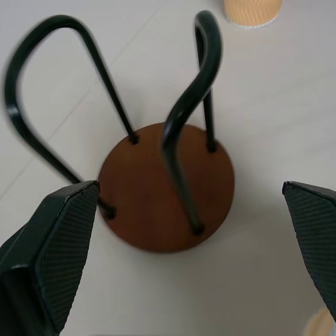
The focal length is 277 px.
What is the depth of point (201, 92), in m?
0.086
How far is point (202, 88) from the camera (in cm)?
8.6
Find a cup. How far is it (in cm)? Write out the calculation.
Pixel: (253, 11)
Opposite edges: (225, 13), (278, 13)
Span in pixels = 278 - 225 = 53 px
Actual span: about 5.4 cm
Depth = focal length * actual span / span in pixels = 277 * 5.4 / 53 = 28.2 cm
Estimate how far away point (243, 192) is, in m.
0.202
